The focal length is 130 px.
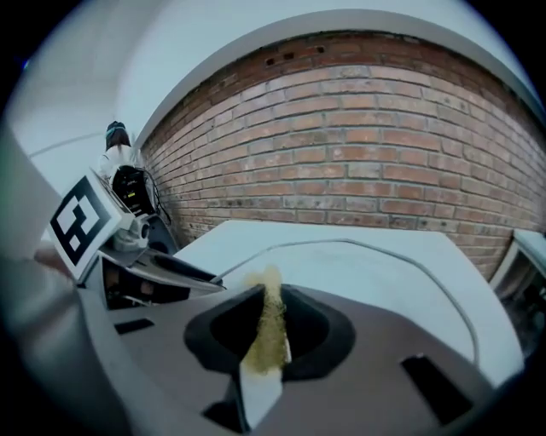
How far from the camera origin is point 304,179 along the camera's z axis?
455mm

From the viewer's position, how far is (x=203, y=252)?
1.112 feet

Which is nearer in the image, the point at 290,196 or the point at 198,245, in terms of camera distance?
the point at 198,245

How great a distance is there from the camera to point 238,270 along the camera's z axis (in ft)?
0.889

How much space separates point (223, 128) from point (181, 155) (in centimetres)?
40.3

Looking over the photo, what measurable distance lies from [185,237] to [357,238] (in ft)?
4.155

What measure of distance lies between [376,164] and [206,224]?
0.949 metres

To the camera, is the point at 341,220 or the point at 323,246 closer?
the point at 323,246

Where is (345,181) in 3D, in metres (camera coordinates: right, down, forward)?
(0.244, -0.132, 0.402)

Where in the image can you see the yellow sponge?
(269, 336)

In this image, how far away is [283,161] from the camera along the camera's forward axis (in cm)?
45.8

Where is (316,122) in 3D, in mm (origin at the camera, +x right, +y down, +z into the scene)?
(142, -326, 357)

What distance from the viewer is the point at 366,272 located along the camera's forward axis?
0.684ft

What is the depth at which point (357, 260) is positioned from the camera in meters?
0.241

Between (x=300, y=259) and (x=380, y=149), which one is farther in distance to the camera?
(x=380, y=149)

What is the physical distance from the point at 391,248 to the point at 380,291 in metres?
0.140

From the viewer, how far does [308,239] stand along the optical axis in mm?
337

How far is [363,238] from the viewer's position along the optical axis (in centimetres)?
30.2
